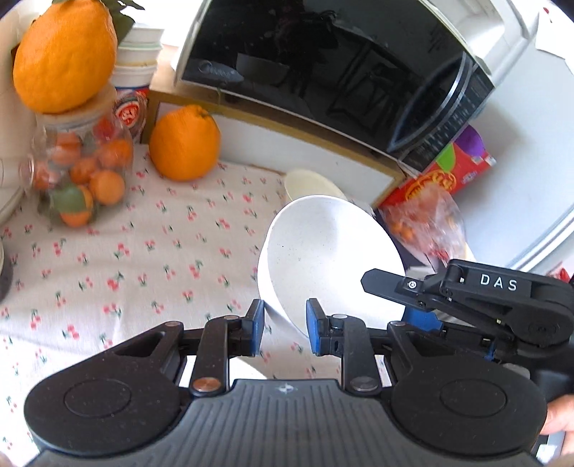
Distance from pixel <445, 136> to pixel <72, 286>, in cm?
55.4 centimetres
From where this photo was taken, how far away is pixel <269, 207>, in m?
0.371 metres
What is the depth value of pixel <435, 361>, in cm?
6.3 centimetres
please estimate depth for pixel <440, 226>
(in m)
0.608 metres
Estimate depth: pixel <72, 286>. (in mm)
183 millimetres
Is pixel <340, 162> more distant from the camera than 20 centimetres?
Yes
